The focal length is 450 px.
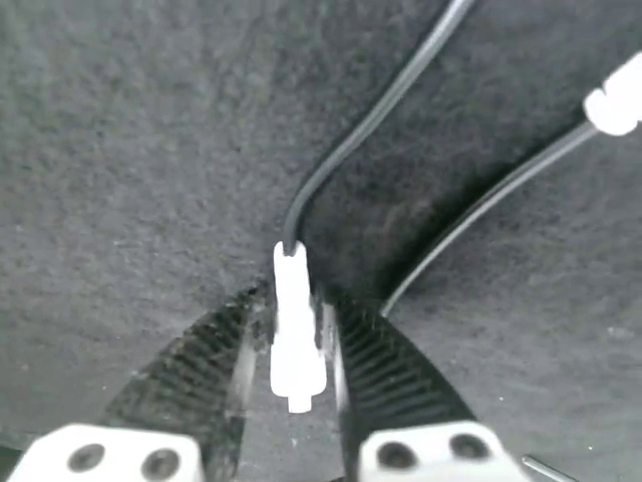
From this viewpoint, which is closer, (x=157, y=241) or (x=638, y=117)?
(x=638, y=117)

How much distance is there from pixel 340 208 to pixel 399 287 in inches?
1.26

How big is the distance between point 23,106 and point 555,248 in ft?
0.38

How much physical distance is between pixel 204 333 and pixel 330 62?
0.07 m

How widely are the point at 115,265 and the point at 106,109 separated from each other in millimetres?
49

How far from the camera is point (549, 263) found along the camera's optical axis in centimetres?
11.3

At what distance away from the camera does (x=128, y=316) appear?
13.9 cm

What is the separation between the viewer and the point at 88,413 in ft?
0.66

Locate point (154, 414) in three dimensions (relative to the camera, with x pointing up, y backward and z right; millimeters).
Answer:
(-33, -83, -29)

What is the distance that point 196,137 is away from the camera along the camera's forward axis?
88mm

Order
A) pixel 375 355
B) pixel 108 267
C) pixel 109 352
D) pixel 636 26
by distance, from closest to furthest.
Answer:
pixel 636 26 → pixel 375 355 → pixel 108 267 → pixel 109 352

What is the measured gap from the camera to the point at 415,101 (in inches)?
3.16

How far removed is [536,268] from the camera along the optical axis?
114 millimetres

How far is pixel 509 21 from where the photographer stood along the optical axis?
0.228 ft

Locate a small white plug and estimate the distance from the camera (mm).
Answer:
(296, 346), 117 mm

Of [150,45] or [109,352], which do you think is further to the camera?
[109,352]

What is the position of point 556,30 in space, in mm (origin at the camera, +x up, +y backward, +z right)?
(31, -70, 37)

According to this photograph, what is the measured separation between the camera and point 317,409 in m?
0.18
